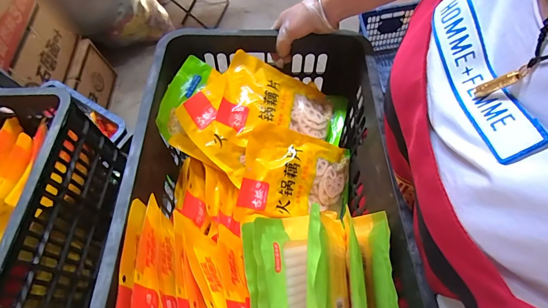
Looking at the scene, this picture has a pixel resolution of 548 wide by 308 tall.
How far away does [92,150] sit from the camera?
53.3 centimetres

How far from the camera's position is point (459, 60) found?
19.9 centimetres

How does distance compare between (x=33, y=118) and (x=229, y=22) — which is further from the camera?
(x=229, y=22)

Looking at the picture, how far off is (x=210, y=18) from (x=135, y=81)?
24.69 inches

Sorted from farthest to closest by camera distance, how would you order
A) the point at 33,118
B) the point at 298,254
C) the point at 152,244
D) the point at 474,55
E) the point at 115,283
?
the point at 33,118 > the point at 298,254 > the point at 152,244 > the point at 115,283 > the point at 474,55

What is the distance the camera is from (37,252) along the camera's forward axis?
420 millimetres

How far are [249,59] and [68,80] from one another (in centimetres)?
143.2

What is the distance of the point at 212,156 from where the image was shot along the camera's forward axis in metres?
0.484

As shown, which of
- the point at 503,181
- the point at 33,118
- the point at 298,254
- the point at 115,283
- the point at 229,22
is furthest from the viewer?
the point at 229,22

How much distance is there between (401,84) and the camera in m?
0.241

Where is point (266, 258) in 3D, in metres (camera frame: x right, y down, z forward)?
(-0.008, 0.119, 0.369)

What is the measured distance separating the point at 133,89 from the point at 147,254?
181.1 cm

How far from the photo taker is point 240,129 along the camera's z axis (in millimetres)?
482

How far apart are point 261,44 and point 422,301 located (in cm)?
42.0

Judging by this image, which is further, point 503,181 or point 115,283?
point 115,283

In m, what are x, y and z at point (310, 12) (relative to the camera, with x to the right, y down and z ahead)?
(0.051, -0.200, 0.455)

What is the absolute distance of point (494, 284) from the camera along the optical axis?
7.45 inches

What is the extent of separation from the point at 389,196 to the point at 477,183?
8.56 inches

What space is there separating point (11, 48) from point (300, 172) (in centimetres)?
140.6

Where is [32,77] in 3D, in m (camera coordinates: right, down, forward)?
(-1.015, -0.324, 1.356)

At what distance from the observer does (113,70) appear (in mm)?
1892

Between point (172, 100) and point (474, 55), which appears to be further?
point (172, 100)

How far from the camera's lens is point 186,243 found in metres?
0.372
